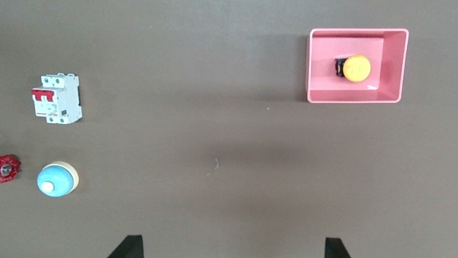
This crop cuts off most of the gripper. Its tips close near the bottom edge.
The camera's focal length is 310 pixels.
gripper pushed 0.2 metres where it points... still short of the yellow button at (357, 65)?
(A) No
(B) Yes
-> B
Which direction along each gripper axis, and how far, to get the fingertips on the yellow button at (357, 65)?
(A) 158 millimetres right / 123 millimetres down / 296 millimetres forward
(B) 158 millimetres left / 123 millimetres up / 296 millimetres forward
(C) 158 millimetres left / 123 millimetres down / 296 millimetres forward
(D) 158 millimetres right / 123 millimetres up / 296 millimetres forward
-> D
